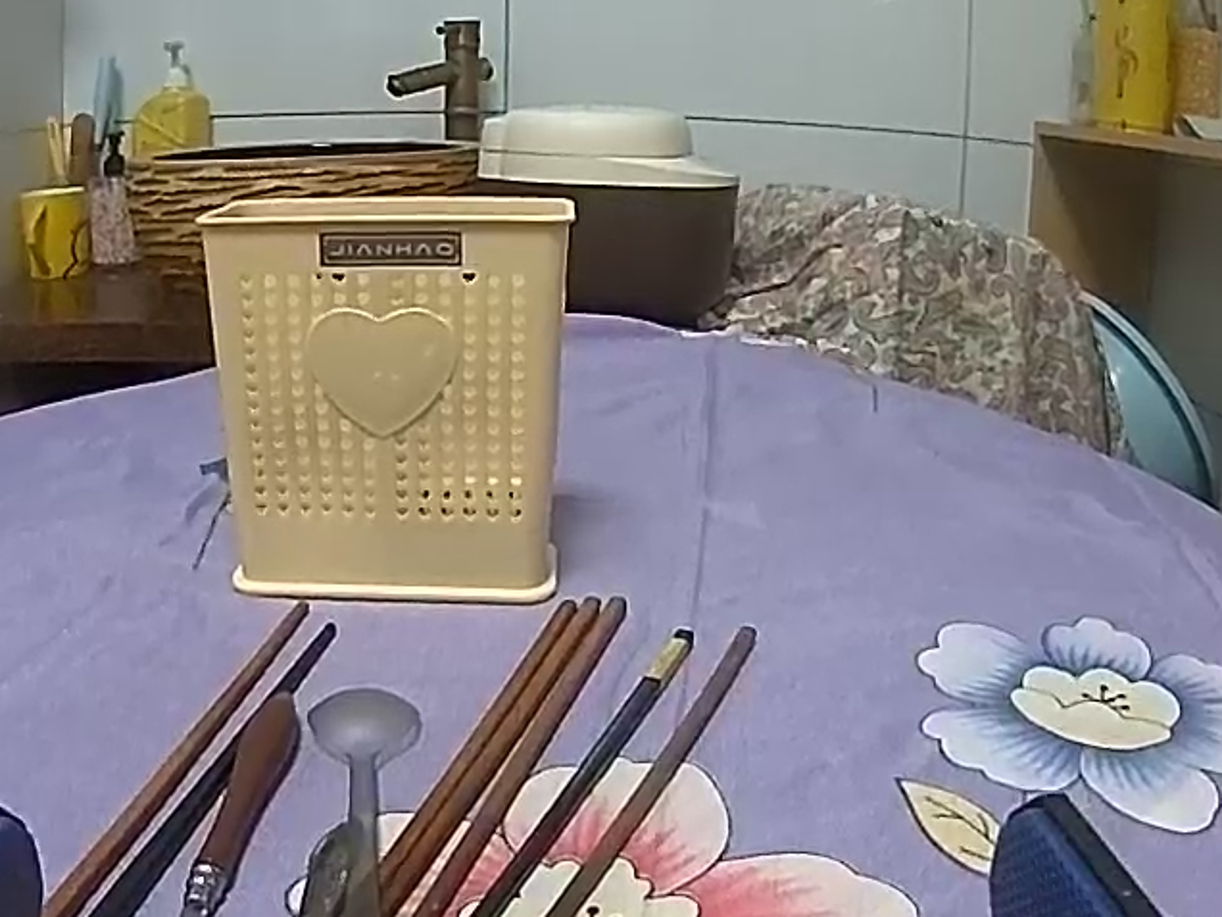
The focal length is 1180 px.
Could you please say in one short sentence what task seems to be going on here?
It looks as though the chopsticks and other utensils on the table are to be put into the cream holder.
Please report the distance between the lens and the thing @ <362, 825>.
roughly 12.8 inches
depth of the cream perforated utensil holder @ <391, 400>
roughly 17.6 inches
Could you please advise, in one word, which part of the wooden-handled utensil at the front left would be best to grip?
Handle
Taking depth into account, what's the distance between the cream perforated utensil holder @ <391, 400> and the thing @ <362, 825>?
roughly 7.0 inches
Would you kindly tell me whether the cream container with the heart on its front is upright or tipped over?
It is standing upright.
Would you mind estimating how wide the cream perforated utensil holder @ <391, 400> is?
roughly 5.1 inches
